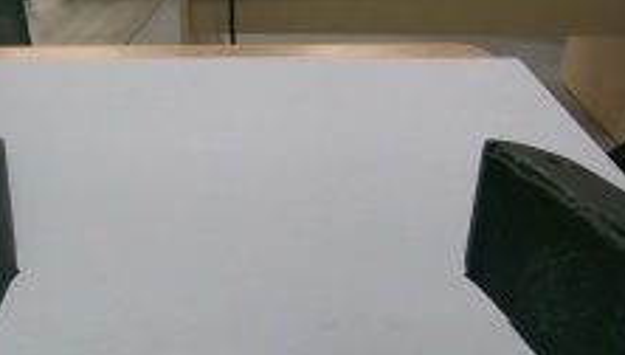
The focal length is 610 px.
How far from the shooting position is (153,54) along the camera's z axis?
44.7 cm

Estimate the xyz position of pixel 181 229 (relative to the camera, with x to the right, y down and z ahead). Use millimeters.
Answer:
(-49, 20, 226)

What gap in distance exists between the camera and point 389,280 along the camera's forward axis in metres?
0.21

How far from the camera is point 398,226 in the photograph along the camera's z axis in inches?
9.21

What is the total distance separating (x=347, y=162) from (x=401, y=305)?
9.1cm

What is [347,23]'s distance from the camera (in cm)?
152.4

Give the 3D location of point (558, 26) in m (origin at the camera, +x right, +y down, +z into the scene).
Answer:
(0.572, -0.358, 1.548)

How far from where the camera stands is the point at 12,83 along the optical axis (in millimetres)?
346

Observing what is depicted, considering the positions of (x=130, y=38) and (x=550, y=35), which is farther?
(x=130, y=38)

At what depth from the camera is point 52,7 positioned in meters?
2.93

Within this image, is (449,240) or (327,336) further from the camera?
(449,240)

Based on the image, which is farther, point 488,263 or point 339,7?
point 339,7

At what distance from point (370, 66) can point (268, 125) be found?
0.10 metres

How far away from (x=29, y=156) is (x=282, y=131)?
122mm

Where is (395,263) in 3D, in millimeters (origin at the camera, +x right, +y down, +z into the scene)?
(27, 29, 214)

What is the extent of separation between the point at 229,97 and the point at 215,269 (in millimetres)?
146

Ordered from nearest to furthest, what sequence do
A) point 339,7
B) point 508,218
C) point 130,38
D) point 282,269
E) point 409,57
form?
point 508,218 → point 282,269 → point 409,57 → point 339,7 → point 130,38

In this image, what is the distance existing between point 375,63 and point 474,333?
22.2 cm

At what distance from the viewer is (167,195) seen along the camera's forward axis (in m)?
0.25

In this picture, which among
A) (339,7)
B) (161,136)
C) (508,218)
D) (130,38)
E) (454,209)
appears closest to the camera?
(508,218)

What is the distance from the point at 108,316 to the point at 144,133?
127 mm

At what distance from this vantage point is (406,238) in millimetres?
227

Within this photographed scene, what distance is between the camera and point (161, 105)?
0.32 metres
